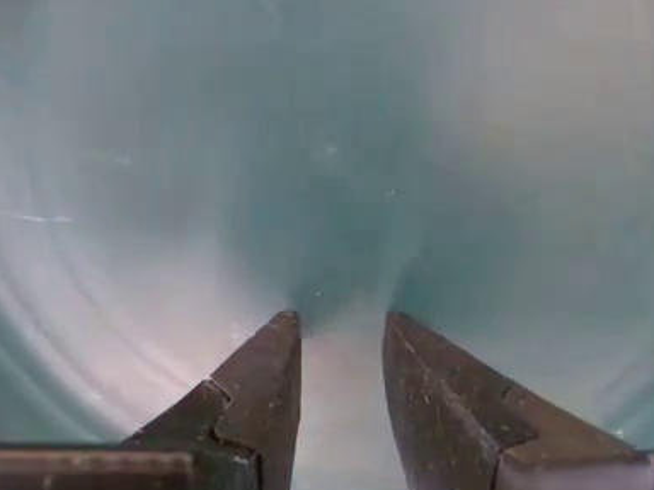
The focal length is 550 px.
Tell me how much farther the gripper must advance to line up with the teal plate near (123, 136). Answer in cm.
Around 0.9 cm to go.
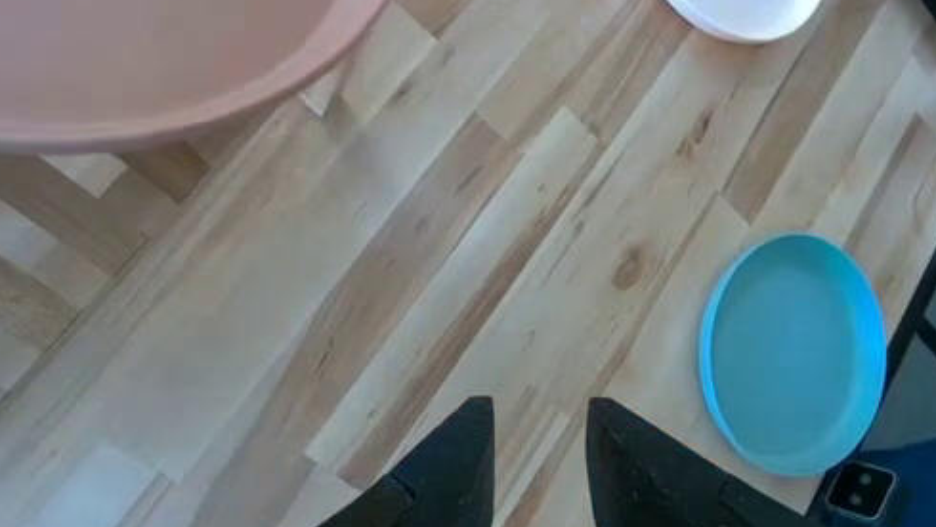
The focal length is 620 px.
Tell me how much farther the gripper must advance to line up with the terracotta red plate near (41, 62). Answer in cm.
Around 5.3 cm to go.
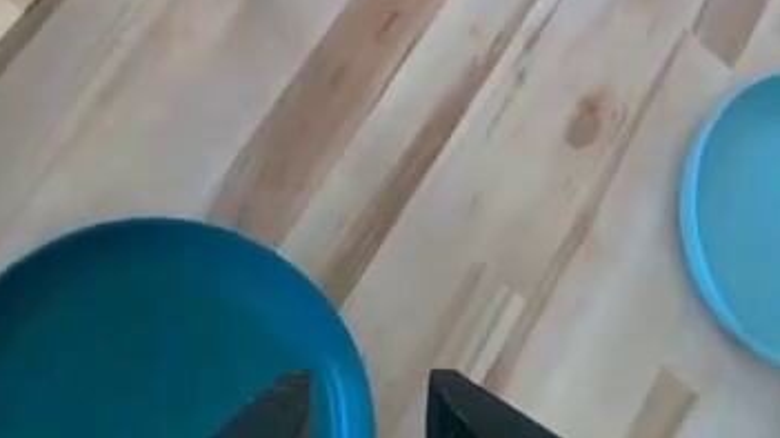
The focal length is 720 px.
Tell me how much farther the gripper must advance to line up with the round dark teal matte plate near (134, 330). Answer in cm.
Around 21.0 cm to go.
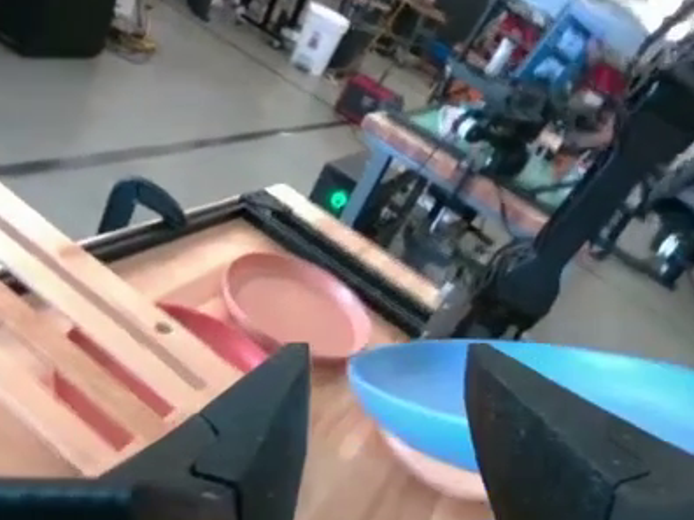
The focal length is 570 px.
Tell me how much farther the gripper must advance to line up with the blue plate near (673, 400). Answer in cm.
Around 16.7 cm to go.
